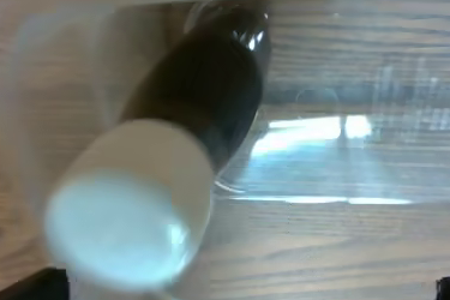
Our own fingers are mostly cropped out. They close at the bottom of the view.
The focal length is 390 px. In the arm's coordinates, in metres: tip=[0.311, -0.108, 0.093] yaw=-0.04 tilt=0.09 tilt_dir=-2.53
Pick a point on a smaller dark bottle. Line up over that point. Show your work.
Smaller dark bottle: pixel (130, 202)
Where the gripper would land: (264, 118)
Offset right in the image ~ -0.020 m
Offset up in the image ~ 0.034 m, after correcting for the viewing angle (in raw pixels, the point is below the landing spot)
Image right, in the arm's axes = (cos(yaw), sin(yaw)) = (cos(-0.04), sin(-0.04)) = (0.999, -0.040)
Image up, in the arm's axes = (-sin(yaw), cos(yaw)) = (0.040, 0.999)
Move = offset right * image right + offset up * image up = -0.020 * (0.999, -0.040) + 0.034 * (0.040, 0.999) = (-0.019, 0.035) m
Goal = tip + move = (0.311, -0.108) + (-0.019, 0.035) = (0.292, -0.073) m
Length of the move = sqrt((-0.019)**2 + 0.035**2) = 0.040 m
Lined up already (within 0.02 m)? 0.040 >= 0.02, so no
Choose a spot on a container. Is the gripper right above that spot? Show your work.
Container: pixel (431, 165)
Where the gripper would land: (264, 118)
Offset right in the image ~ 0.084 m
Offset up in the image ~ -0.022 m
Image right, in the arm's axes = (cos(yaw), sin(yaw)) = (cos(-0.04), sin(-0.04)) = (0.999, -0.040)
Image up, in the arm's axes = (-sin(yaw), cos(yaw)) = (0.040, 0.999)
Move = offset right * image right + offset up * image up = 0.084 * (0.999, -0.040) + (-0.022) * (0.040, 0.999) = (0.083, -0.025) m
Goal = tip + move = (0.311, -0.108) + (0.083, -0.025) = (0.394, -0.133) m
Length of the move = sqrt(0.083**2 + (-0.025)**2) = 0.087 m
Lined up (within 0.02 m)? 0.087 >= 0.02, so no
